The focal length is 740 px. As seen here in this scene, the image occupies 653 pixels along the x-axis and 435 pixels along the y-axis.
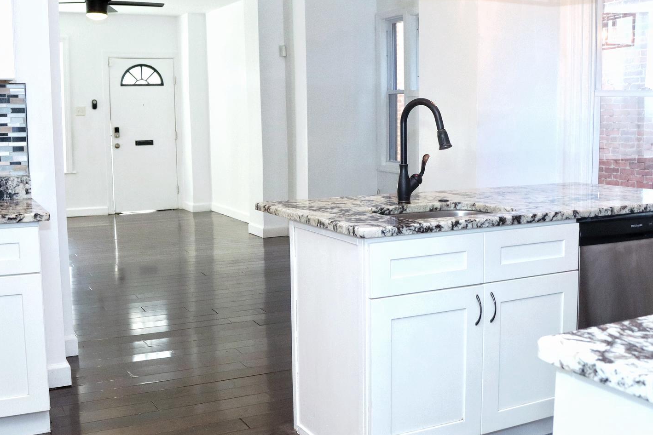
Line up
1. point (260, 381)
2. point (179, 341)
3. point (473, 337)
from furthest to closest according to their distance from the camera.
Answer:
point (179, 341) → point (260, 381) → point (473, 337)

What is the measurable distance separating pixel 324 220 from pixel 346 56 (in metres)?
4.86

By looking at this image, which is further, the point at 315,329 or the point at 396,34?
the point at 396,34

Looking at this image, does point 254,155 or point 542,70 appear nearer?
point 542,70

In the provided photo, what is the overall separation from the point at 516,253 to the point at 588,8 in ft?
7.57

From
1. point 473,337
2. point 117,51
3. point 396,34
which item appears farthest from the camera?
point 117,51

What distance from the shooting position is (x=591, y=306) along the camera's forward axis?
2.87m

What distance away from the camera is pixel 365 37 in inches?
282

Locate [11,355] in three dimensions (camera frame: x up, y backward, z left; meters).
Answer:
(-0.53, -2.88, 1.20)

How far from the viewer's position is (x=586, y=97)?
4367 millimetres

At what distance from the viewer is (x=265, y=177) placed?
7376 mm

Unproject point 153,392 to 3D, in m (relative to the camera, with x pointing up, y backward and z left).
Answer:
(-0.80, -3.44, 0.79)

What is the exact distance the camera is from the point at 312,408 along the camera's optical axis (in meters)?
2.83

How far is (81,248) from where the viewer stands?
23.2 ft

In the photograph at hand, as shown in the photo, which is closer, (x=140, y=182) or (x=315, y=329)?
(x=315, y=329)

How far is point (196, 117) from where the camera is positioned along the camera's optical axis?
9455mm

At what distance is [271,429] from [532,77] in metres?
2.60

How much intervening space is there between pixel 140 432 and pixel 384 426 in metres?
1.09

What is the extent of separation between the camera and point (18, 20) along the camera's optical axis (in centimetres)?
327

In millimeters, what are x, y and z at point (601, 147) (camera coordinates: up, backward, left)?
(423, -4414, -1666)

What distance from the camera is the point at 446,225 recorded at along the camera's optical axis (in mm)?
2454

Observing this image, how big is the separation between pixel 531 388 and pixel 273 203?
4.08 ft

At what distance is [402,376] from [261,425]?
0.85 metres
